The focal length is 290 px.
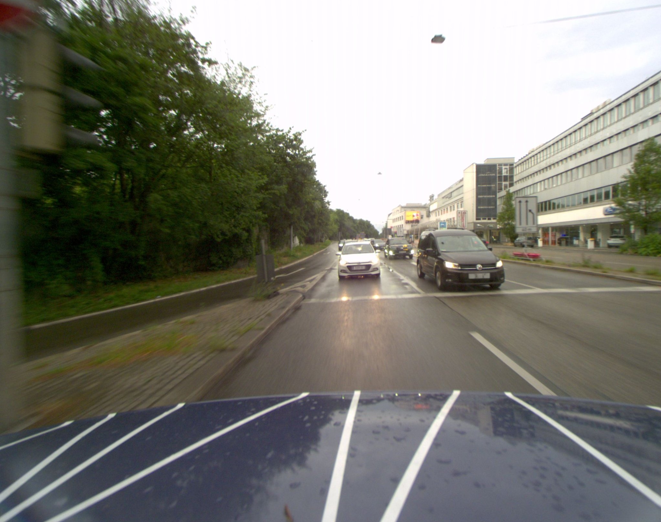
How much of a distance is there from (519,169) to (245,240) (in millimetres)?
67976

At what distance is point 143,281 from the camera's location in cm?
1389

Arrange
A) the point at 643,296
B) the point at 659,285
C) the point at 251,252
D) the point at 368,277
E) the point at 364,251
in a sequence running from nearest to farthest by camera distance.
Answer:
the point at 643,296, the point at 659,285, the point at 368,277, the point at 364,251, the point at 251,252

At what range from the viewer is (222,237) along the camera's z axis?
1730 cm

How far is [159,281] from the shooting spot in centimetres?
1423

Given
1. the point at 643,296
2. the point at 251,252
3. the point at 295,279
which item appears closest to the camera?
the point at 643,296

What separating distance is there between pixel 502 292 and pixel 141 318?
32.5 ft

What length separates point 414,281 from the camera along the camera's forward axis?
35.6ft

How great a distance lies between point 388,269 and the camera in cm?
1518

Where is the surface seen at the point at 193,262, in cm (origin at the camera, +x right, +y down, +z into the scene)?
(-791, 2, 1815)

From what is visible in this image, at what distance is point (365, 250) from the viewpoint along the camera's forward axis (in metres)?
13.2

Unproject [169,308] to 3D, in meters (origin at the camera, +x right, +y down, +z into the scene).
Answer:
(-4.95, 1.44, 9.79)

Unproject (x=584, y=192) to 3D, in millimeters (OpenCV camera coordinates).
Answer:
(32488, -8759, 34082)

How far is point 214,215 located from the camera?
656 inches

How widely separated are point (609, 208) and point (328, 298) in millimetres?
37647

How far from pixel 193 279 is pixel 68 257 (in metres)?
5.26

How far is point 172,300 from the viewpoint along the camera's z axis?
11201mm

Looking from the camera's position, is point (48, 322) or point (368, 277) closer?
point (48, 322)

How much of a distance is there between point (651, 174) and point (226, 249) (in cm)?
3234

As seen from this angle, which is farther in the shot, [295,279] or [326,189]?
[326,189]

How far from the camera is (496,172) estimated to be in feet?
209

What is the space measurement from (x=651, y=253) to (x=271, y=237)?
111 feet

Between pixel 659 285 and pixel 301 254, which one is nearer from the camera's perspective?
pixel 659 285
